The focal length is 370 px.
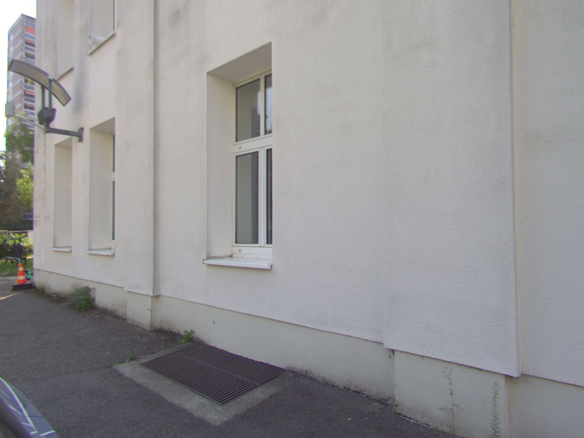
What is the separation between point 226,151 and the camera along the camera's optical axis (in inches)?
186

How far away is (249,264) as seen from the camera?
14.7ft

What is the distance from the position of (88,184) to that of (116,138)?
99cm

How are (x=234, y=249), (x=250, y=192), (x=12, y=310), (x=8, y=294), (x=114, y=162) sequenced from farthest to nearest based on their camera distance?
1. (x=8, y=294)
2. (x=12, y=310)
3. (x=114, y=162)
4. (x=250, y=192)
5. (x=234, y=249)

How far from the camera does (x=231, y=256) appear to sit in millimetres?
4737

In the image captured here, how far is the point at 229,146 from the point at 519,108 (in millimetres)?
3380

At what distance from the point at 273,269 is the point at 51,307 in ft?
19.9

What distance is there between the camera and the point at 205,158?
14.8 ft

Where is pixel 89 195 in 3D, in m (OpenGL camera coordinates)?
(-3.76, 0.42, -7.06)

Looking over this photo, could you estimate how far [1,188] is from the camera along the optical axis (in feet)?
168

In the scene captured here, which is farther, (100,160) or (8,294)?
(8,294)

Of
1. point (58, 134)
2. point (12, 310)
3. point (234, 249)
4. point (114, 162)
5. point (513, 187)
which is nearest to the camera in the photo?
point (513, 187)

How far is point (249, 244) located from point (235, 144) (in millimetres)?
1289

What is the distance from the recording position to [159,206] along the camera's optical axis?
5244 mm

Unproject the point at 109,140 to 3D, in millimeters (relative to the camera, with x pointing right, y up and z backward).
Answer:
(-3543, 1484, -7357)

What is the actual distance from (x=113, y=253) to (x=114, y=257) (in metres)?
0.96

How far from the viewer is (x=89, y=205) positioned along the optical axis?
704 cm

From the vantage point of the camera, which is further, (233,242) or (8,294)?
(8,294)

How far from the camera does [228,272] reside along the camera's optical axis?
466 centimetres

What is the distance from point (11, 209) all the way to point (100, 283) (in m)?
55.2

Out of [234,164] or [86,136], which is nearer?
[234,164]

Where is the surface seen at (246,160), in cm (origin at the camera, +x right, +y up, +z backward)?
(-57, 71, -461)

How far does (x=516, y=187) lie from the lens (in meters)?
2.18
